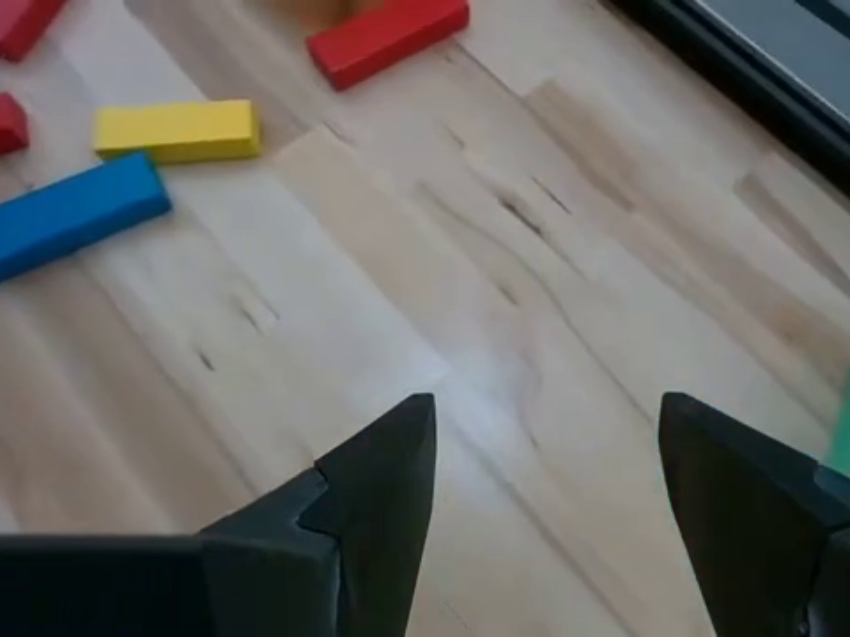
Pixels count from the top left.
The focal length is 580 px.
Query: Taking x as the pixel column, increasing rightward, which object would argmax over x return: the yellow block at (190, 131) or the blue block at (29, 230)?
Result: the yellow block
Query: When passing the blue block at (29, 230) over to the yellow block at (190, 131), does the object travel rightward in the photo?
Result: yes
